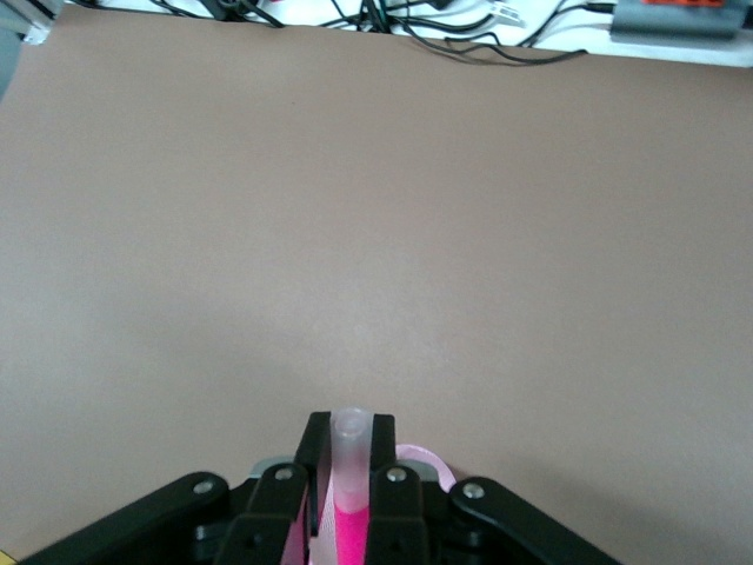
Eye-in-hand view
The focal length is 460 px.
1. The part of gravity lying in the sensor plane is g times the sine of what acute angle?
23 deg
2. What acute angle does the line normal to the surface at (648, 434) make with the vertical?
0 deg
